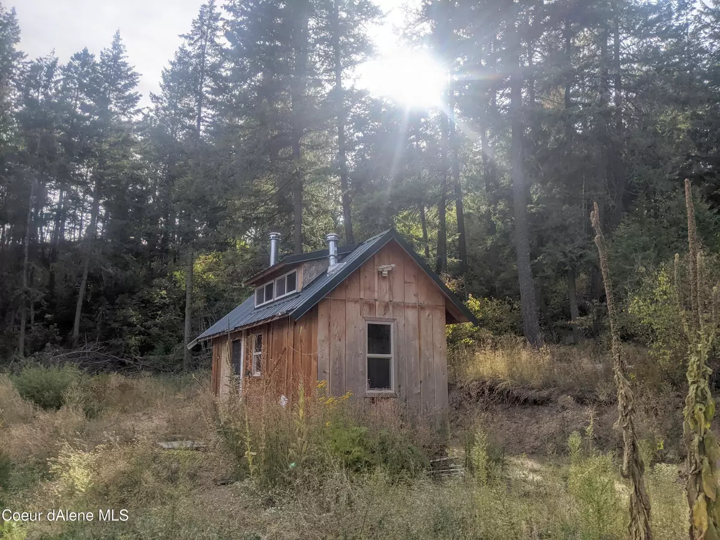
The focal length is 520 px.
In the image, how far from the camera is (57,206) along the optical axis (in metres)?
27.6

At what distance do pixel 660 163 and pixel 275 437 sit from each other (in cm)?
1960

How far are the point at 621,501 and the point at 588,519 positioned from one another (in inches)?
41.0

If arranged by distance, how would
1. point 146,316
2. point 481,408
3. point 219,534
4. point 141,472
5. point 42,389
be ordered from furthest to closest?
point 146,316
point 42,389
point 481,408
point 141,472
point 219,534

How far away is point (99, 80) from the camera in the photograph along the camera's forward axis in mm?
31109

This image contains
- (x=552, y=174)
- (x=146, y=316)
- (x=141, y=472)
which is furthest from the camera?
(x=146, y=316)

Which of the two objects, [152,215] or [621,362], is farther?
[152,215]

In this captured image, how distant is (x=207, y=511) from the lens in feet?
17.3

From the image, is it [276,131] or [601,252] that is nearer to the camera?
[601,252]

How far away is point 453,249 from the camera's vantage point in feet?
90.0

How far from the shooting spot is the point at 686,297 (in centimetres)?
1019

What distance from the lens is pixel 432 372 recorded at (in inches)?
455

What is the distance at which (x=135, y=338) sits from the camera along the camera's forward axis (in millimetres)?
26594

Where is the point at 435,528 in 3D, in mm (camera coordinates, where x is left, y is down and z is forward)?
(-713, 2447, 4941)

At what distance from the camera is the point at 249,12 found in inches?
891

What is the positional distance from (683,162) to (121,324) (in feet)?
87.9

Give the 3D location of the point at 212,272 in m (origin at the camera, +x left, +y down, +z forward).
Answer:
(8.25, 0.12, 29.09)

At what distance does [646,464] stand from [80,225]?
32649mm

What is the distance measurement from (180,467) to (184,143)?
78.5 feet

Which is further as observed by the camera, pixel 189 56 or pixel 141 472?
pixel 189 56

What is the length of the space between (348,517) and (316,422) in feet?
6.35

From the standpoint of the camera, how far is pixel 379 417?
8.09 metres

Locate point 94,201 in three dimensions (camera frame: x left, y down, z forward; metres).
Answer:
(14.22, -3.68, 27.94)
